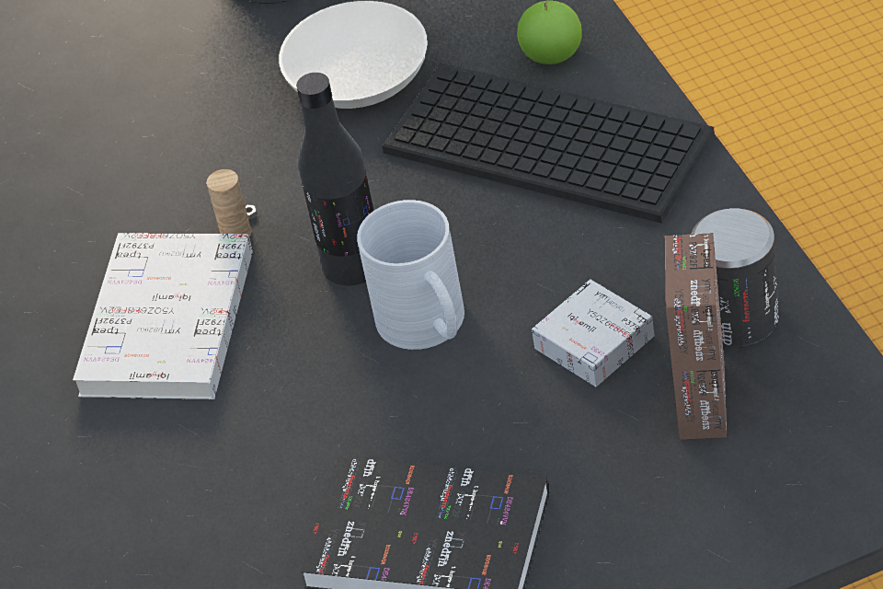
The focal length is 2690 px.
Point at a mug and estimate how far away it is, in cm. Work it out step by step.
Pixel: (411, 274)
Edge pixels: (396, 202), (426, 347)
Size in pixels = √((426 - 396)² + (347 - 202)²) = 148 px
Real size ≈ 13.7 cm
Distance = focal length · real size / size in pixels = 2690 · 13.7 / 148 = 249.0 cm
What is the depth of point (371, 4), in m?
2.78
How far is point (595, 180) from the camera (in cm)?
258.1
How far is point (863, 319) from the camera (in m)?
3.55
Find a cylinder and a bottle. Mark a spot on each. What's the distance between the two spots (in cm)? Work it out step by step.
Cylinder: pixel (228, 202), depth ≈ 257.1 cm
Bottle: pixel (332, 182), depth ≈ 245.4 cm
Difference in the image plane ≈ 10.5 cm
Depth difference = 257.1 - 245.4 = 11.7 cm
Distance = √(difference in the image plane² + depth difference²) = √(10.5² + 11.7²) = 15.7 cm
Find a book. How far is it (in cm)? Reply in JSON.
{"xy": [164, 316], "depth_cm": 252.2}
